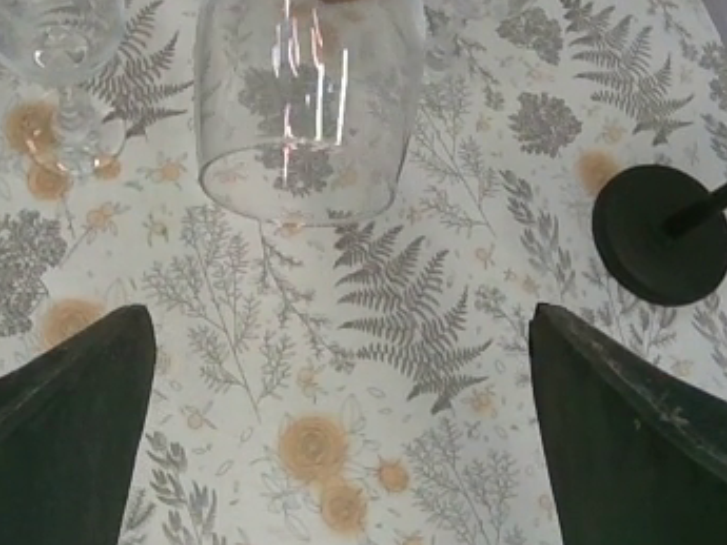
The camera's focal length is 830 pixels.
<question>How far is the spot at (492, 283) from where the picture was taken? No need to be exact. Reply in plain English.</question>
<answer>The camera is 61 cm from the spot at (492, 283).</answer>
<question>How far is the spot at (584, 200) from where the picture was taken? No need to be exact. Reply in plain English.</question>
<answer>The camera is 65 cm from the spot at (584, 200).</answer>
<question>How far is the spot at (146, 110) from where the picture was taken? No need to be exact. Reply in plain English.</question>
<answer>The camera is 59 cm from the spot at (146, 110).</answer>
<question>How far is the spot at (395, 114) from where the picture was taken? No need to be exact. Reply in plain English.</question>
<answer>The camera is 25 cm from the spot at (395, 114).</answer>
<question>How far is the spot at (91, 224) from where the picture was taken? No need to be exact. Reply in plain English.</question>
<answer>The camera is 55 cm from the spot at (91, 224).</answer>
<question>How far is the spot at (49, 369) from where the picture was taken? No need to be exact. Reply in plain English.</question>
<answer>The camera is 11 cm from the spot at (49, 369).</answer>
<question>What's the spatial distance between the spot at (146, 110) and the spot at (584, 200)? No need to be exact. Reply in plain English.</question>
<answer>Somewhere around 34 cm.</answer>
